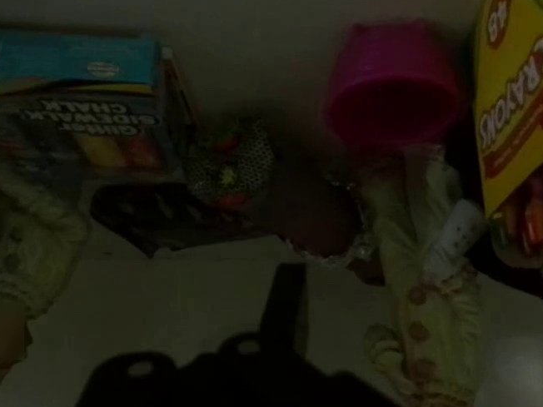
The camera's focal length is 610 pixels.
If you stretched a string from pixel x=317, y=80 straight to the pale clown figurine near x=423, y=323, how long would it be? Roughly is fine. approx. 13 cm
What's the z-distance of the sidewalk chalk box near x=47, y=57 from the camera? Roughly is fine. approx. 25 cm
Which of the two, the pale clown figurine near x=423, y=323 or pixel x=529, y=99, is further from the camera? the pale clown figurine near x=423, y=323
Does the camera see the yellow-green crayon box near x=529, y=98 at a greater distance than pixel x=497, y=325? no
